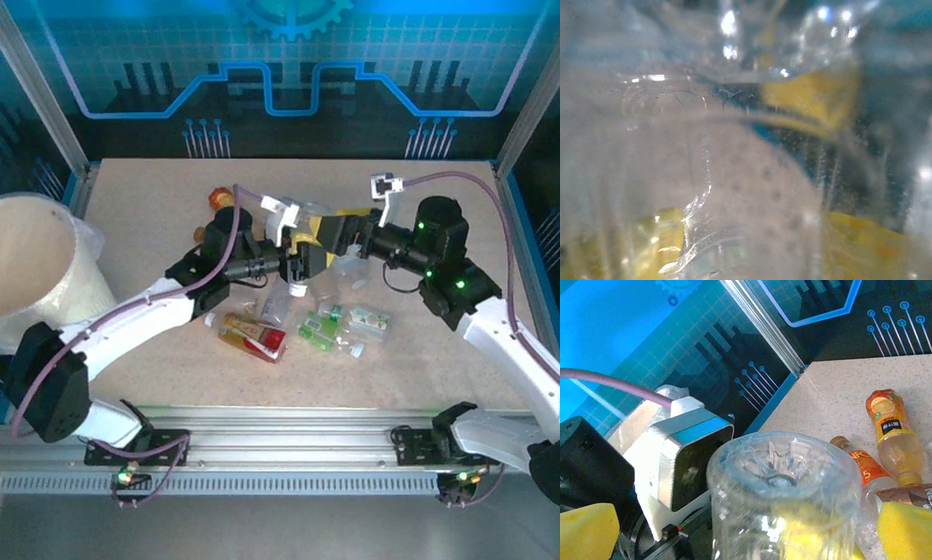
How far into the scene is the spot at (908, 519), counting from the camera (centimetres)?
7.9 cm
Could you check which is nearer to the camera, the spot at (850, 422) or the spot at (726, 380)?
the spot at (850, 422)
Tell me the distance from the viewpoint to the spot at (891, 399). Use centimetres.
47.5 cm
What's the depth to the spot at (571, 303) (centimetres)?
60.3 cm
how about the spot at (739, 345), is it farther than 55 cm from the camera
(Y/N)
Y
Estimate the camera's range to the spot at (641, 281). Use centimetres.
66.8 cm
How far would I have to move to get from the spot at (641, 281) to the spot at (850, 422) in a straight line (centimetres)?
62.6 cm
